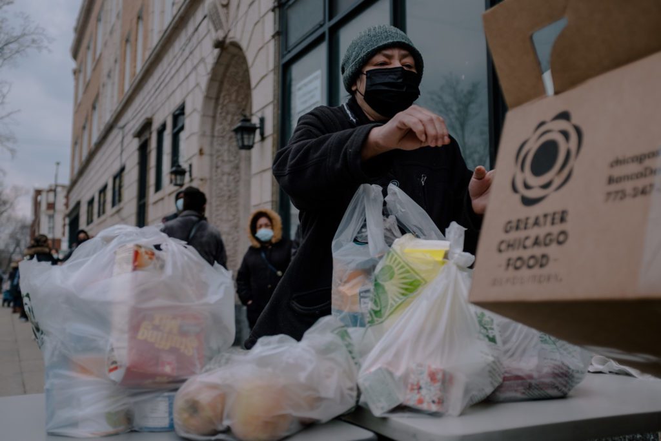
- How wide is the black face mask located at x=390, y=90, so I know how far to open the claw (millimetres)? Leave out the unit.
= 152
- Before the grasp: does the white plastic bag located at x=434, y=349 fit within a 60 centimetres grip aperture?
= Yes.
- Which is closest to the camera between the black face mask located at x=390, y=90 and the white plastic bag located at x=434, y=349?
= white plastic bag
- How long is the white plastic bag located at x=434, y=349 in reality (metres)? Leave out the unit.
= 0.345
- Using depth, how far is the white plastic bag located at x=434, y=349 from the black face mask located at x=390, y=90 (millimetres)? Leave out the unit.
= 931
